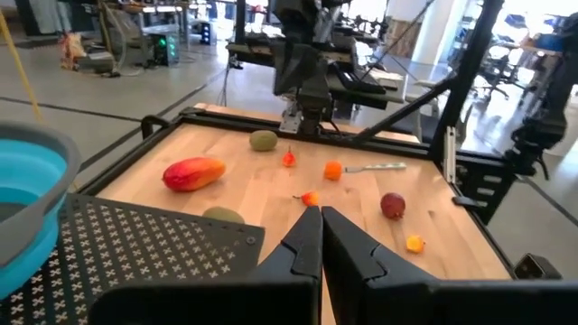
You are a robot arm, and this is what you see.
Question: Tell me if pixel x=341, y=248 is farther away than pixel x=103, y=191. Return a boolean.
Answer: False

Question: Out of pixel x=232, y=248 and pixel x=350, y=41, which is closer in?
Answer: pixel x=232, y=248

